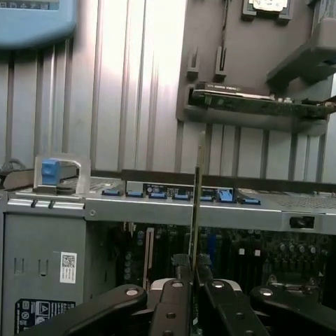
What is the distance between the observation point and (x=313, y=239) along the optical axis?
365 mm

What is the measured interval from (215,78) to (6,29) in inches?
10.51

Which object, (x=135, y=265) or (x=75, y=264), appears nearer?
(x=75, y=264)

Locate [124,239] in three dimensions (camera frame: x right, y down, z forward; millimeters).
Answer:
(-49, 79, 307)

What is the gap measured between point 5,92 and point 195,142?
272mm

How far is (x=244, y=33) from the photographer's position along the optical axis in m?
0.366

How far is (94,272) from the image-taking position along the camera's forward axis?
262mm

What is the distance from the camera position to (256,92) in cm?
30.0

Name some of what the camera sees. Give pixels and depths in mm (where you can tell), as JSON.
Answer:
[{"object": "ram", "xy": [196, 204]}, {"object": "case", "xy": [162, 206], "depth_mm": 217}]

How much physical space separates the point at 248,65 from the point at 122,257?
307 millimetres

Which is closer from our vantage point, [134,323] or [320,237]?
[134,323]

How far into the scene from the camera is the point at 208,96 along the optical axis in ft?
1.015

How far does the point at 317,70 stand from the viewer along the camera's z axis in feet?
1.118

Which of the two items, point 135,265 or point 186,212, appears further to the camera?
point 135,265

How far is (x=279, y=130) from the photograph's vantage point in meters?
0.378

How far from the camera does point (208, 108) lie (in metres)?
0.355

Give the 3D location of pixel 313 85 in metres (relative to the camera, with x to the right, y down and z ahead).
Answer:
(0.197, -0.112, 0.367)

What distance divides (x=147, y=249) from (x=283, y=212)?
0.651ft
